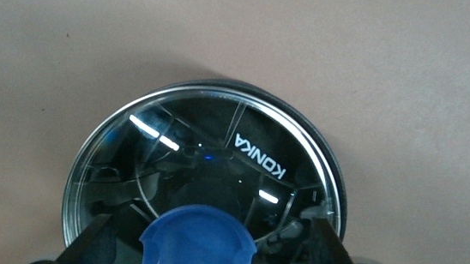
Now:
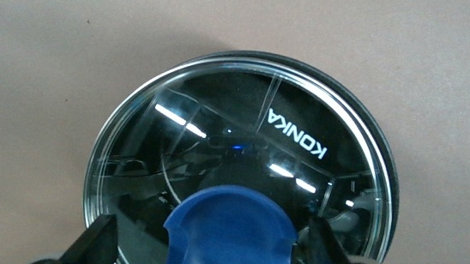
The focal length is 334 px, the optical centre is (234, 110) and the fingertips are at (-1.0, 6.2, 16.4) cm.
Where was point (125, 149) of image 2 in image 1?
[101, 157]
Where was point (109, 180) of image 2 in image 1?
[85, 187]
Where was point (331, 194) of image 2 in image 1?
[293, 203]
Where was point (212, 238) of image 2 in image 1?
[183, 250]
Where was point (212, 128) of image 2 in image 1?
[184, 140]
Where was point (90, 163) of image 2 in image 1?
[70, 176]
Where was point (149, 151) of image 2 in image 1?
[123, 159]
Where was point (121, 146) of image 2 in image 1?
[98, 155]
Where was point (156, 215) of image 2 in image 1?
[128, 221]
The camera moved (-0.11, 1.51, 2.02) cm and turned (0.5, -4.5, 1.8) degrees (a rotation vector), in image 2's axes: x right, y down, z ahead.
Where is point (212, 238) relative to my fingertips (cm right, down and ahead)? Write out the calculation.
Same point in image 1: (183, 250)
Lens distortion: small, but there's too little parallax to triangulate reliably
Estimated depth ≈ 14.1 cm
Right of the camera = (x - centre x) × depth / focal length = (212 - 234) × 14.1 / 334 = -0.9 cm
Down from the camera = (y - centre y) × depth / focal length = (238 - 110) × 14.1 / 334 = 5.4 cm
From the fingertips = (right, down, depth) - fingertips = (-0.9, 5.4, 14.1) - (-1.0, 6.2, 16.4) = (0.1, -0.8, -2.3) cm
Between the fingers? maybe
